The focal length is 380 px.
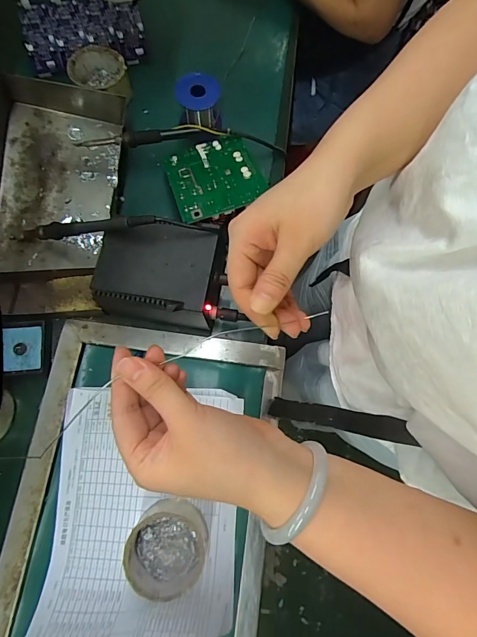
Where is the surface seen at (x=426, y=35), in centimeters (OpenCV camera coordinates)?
(14.0, -21.1, 27.8)

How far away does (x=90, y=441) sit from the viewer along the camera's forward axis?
0.463m

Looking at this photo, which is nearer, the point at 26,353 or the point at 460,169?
the point at 460,169

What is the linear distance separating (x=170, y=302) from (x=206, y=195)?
16.3 centimetres

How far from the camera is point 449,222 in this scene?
0.209m

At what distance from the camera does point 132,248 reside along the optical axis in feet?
1.487

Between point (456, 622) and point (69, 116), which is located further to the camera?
point (69, 116)

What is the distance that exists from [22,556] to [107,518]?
9.8cm

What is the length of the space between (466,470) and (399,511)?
100 mm

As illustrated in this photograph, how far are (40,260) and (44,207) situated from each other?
0.079m

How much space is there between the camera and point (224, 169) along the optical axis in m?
0.525

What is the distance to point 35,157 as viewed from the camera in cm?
54.9

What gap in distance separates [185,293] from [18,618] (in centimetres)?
39.9

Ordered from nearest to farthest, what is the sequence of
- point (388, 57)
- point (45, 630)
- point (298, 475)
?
point (298, 475) < point (45, 630) < point (388, 57)

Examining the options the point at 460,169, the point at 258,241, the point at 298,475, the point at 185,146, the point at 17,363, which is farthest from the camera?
the point at 185,146

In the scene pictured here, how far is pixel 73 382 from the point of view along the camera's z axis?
49.4 cm

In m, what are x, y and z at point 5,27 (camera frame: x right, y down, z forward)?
(-0.545, -0.679, 0.872)

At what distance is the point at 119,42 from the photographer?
613 mm

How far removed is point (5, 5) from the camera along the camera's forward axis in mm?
824

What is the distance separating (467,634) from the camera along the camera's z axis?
0.690 ft

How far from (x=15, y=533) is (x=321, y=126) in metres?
0.942

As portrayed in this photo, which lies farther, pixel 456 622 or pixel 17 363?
pixel 17 363

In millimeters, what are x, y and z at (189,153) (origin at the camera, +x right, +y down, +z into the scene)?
(-72, -244, 557)
